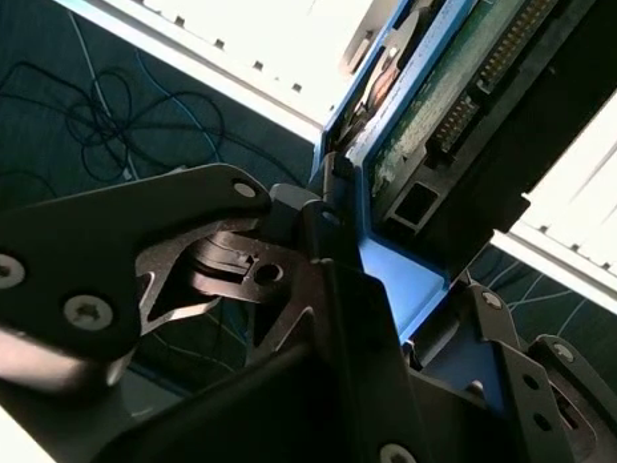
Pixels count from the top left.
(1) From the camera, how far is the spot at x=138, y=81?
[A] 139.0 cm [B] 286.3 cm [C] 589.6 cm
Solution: [A] 139.0 cm
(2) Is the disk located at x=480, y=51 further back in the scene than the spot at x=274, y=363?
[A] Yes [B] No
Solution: [A] Yes
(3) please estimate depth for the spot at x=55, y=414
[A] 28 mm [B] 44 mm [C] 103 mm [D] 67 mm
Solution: [D] 67 mm
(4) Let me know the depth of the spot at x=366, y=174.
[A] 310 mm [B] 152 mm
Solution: [B] 152 mm
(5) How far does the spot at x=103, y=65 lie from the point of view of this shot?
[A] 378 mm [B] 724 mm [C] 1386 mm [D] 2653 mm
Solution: [C] 1386 mm
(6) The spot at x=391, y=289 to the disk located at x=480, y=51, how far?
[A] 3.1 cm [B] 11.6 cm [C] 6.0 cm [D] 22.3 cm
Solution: [C] 6.0 cm
